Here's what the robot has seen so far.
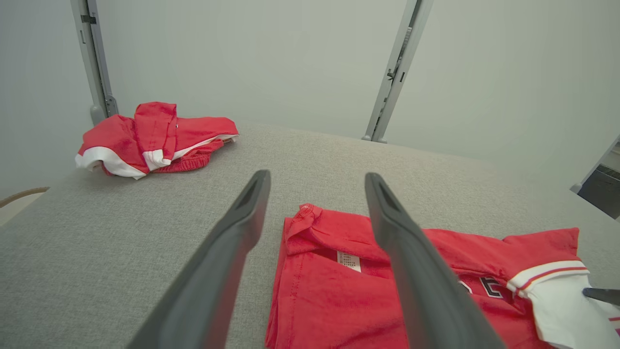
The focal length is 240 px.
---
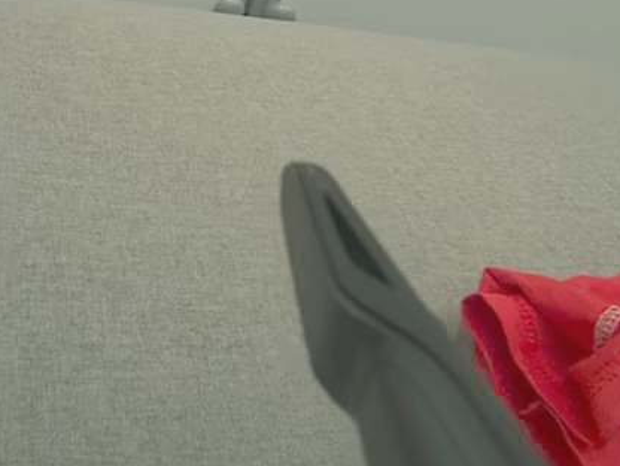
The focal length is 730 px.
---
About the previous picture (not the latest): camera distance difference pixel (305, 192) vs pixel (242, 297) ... 130 mm
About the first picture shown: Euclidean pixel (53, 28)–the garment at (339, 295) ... 895 mm
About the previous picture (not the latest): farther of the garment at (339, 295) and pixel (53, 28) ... pixel (53, 28)
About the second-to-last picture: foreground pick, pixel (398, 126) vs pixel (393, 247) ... pixel (393, 247)
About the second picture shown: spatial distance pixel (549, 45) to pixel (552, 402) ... 927 mm
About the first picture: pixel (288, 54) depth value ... 815 mm
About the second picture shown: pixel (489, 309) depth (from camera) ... 317 mm
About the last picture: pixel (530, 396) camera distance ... 301 mm
